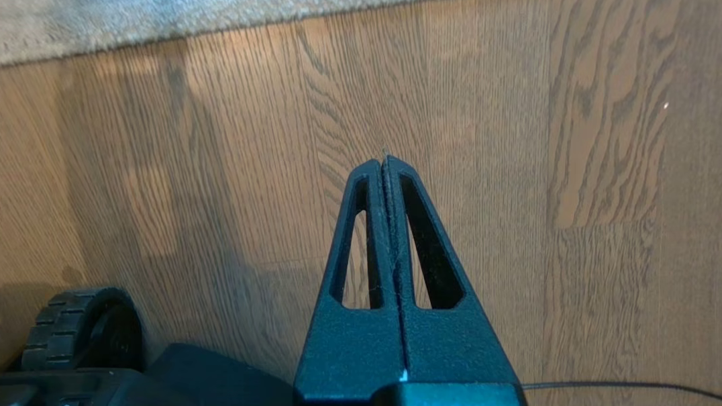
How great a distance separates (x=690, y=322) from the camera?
556mm

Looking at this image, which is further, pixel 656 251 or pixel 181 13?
pixel 656 251

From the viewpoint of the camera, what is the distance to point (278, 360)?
0.582 metres

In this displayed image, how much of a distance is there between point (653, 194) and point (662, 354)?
229mm

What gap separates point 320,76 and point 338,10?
6.7cm

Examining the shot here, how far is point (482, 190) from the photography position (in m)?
0.490

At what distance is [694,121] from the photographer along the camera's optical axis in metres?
0.464

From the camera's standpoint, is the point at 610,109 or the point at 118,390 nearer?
the point at 118,390

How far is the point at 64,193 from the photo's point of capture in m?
0.494

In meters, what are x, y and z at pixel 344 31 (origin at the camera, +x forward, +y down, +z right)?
(0.429, -0.172, -0.017)

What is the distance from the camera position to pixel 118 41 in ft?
1.388

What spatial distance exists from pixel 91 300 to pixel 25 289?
159 millimetres

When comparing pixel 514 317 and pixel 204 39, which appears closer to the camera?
pixel 204 39

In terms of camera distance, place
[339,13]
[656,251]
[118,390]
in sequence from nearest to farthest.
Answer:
[118,390] → [339,13] → [656,251]

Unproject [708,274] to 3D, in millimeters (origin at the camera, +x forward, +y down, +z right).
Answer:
(532, 85, 418)

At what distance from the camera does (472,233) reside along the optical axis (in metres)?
0.509

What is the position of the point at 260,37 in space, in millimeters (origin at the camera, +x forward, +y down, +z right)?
(432, -169, -103)

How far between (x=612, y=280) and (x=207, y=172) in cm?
49.8

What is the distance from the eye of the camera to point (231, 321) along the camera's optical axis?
1.838 feet

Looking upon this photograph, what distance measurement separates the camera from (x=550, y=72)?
1.451ft

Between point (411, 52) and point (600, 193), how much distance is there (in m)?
0.265

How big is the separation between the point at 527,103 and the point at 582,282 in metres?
0.235

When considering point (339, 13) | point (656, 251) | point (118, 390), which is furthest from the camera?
point (656, 251)
